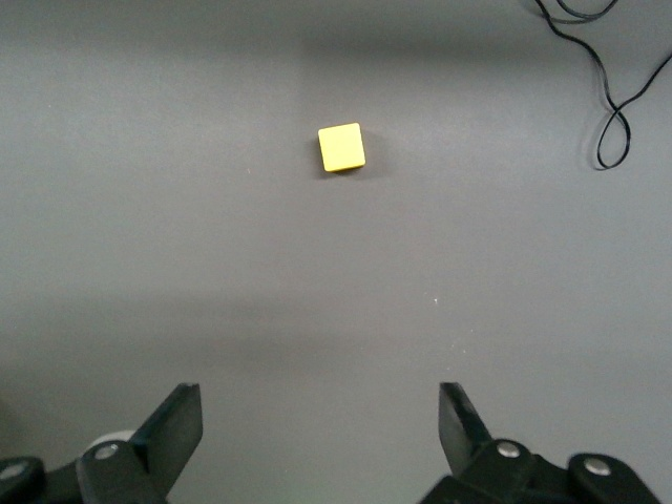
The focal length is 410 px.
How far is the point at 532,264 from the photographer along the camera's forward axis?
54.6cm

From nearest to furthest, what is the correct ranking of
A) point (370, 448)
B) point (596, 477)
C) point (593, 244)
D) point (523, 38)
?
point (596, 477) → point (523, 38) → point (593, 244) → point (370, 448)

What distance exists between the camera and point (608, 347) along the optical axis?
0.558m

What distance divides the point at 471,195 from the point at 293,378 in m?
0.357

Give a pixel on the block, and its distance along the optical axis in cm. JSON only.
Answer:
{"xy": [341, 147], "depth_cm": 48.7}

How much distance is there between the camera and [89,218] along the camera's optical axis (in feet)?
1.864

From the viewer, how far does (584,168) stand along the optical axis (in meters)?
0.523

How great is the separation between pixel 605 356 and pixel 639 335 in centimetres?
5.3

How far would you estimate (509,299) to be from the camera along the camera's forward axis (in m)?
0.555

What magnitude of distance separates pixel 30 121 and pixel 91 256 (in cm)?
20.0

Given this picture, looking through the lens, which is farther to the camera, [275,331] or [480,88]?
[275,331]

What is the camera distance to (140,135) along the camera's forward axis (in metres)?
0.546

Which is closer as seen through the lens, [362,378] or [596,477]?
[596,477]

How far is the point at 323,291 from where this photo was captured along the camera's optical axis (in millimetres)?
566

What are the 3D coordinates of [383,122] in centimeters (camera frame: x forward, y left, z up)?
(52.7, -5.8, 17.1)

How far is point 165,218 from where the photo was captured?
0.562 metres

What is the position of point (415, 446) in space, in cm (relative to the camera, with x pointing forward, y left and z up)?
(59.6, -11.3, -28.5)

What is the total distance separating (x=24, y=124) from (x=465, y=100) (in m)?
0.595
